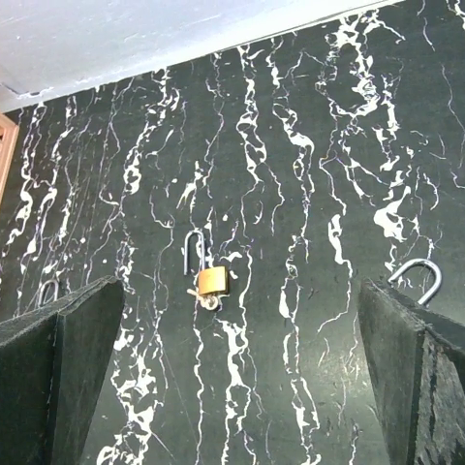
Should the end effector go left or right so it's aligned with the brass padlock?
Left
Project the fingertip-to-brass padlock vector onto the approach axis: how long is it? A rough figure will do.
16 cm
